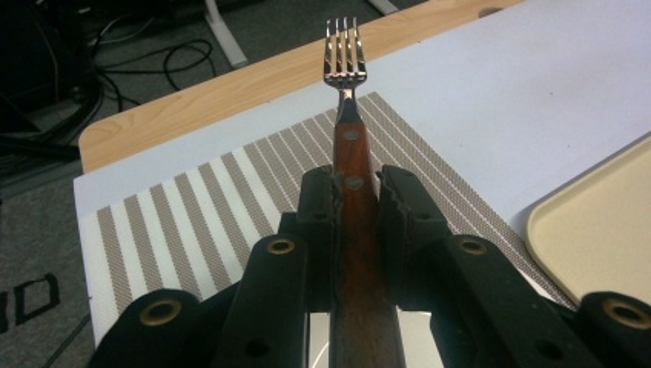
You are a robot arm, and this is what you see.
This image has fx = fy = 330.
Please identify which of the striped placemat at (200,207) and the wooden board at (231,92) is nearest the camera.
Answer: the striped placemat
What distance is the point at (163,147) from the camera at, in inches?
Answer: around 12.6 inches
Quick one: depth of the point at (26,253), in inches?
Answer: around 37.2 inches
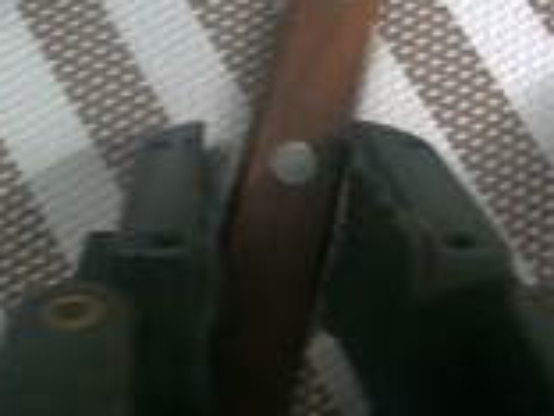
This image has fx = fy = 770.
Please identify which of the steel fork at (300,168) and the point at (506,119) is nearest the camera.
Answer: the steel fork at (300,168)
What distance is the point at (83,161) from the camera at, in inches?
Answer: around 4.3 inches
Quick one: depth of the point at (30,236), in inches?
Answer: around 4.2 inches
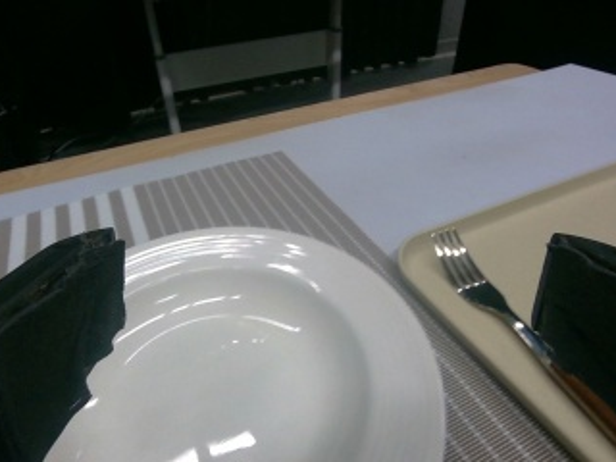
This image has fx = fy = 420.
Please identify which of the plate at (266,355) and the point at (58,191) is nearest the camera.
Answer: the plate at (266,355)
What distance is the point at (224,97) from the camera at, in inches?
Answer: around 80.1 inches
Quick one: depth of the fork at (472,280), in inches?
Answer: around 10.9 inches
